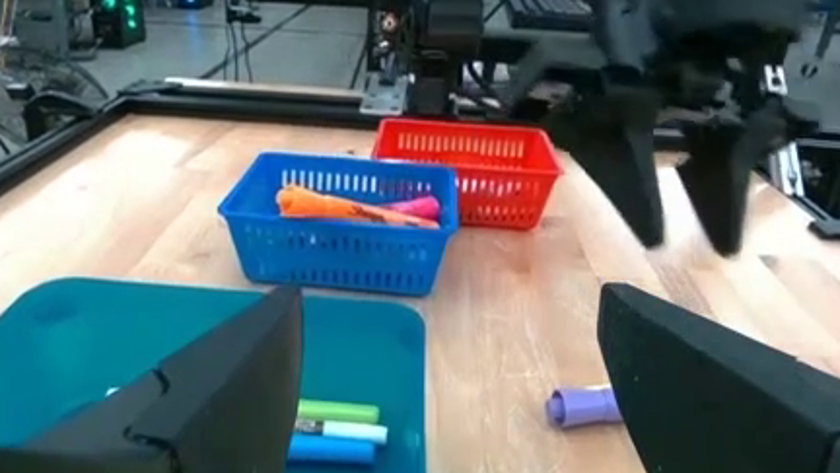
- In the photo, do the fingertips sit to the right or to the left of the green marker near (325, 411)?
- right
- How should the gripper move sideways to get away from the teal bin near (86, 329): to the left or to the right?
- right
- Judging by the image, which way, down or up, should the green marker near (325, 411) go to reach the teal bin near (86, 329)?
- up
